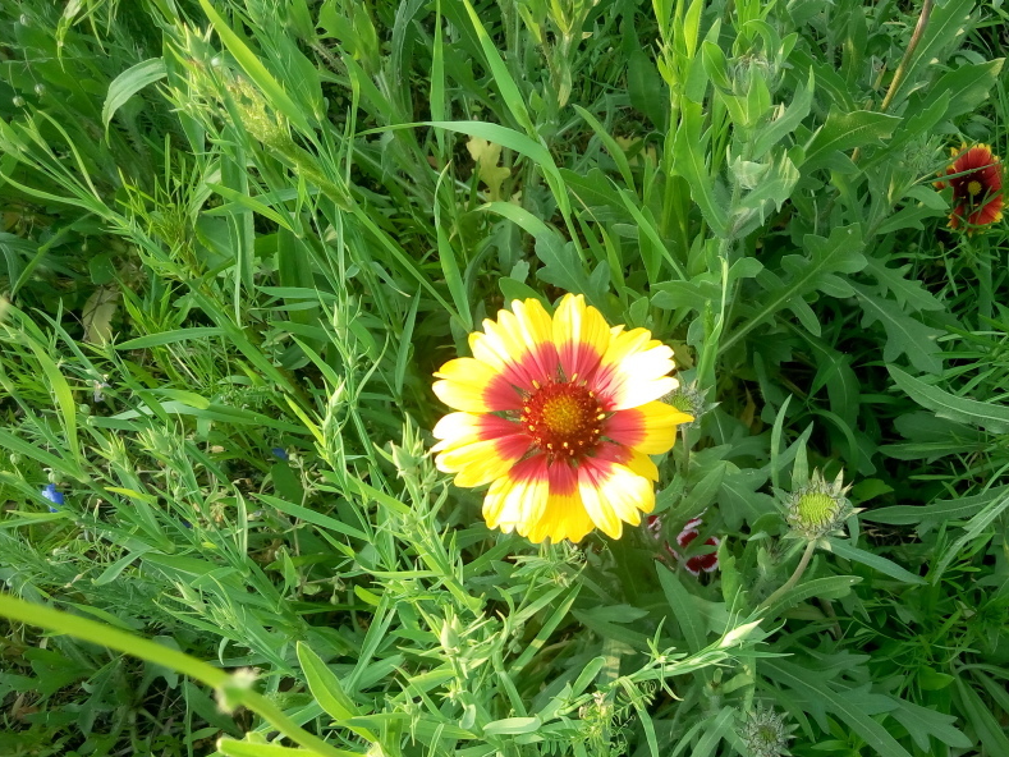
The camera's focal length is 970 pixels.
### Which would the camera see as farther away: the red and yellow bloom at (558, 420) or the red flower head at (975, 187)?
red flower head

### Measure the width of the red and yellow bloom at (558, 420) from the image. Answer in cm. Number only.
6.1

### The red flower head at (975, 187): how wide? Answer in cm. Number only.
2.3

